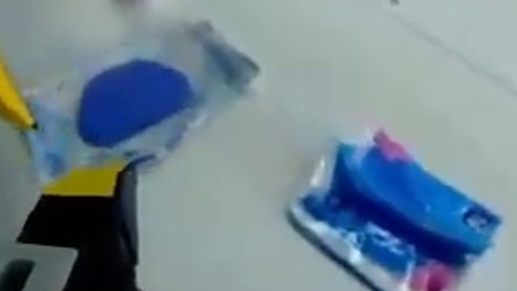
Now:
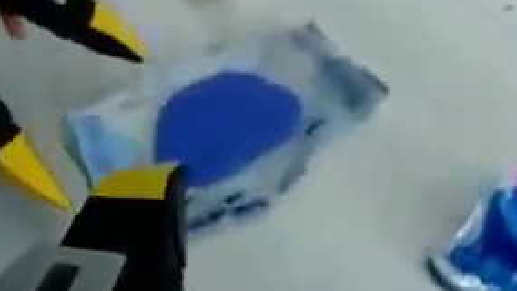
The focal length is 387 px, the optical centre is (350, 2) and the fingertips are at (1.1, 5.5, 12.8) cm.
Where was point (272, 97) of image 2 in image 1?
[166, 78]
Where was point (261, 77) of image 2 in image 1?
[160, 63]
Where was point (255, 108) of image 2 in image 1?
[153, 87]
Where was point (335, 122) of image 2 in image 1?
[217, 97]
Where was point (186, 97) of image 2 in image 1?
[102, 79]
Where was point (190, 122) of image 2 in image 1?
[103, 99]
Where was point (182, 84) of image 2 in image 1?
[100, 69]
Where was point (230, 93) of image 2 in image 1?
[135, 76]
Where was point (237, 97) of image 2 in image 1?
[140, 79]
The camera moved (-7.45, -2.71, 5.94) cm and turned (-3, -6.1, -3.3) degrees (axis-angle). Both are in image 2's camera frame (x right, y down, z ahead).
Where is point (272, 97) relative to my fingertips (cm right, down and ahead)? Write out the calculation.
Same point in image 1: (166, 78)
Lens distortion: too large to triangulate
Estimated depth ≈ 27.0 cm
Right of the camera ≈ -5.7 cm
Down from the camera ≈ 6.9 cm
From the fingertips = (right, down, depth) − fingertips = (-5.7, 6.9, 27.0) − (1.1, 5.5, 12.8) = (-6.8, 1.4, 14.2) cm
Would the fingertips close on that exact spot? no
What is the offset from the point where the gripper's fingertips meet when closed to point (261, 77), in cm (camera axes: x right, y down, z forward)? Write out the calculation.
Same point in image 1: (160, 63)
Lens distortion: too large to triangulate
Estimated depth ≈ 28.1 cm
Right of the camera ≈ -6.7 cm
Down from the camera ≈ 5.6 cm
From the fingertips = (right, down, depth) − fingertips = (-6.7, 5.6, 28.1) − (1.1, 5.5, 12.8) = (-7.8, 0.1, 15.3) cm
Would the fingertips close on that exact spot? no
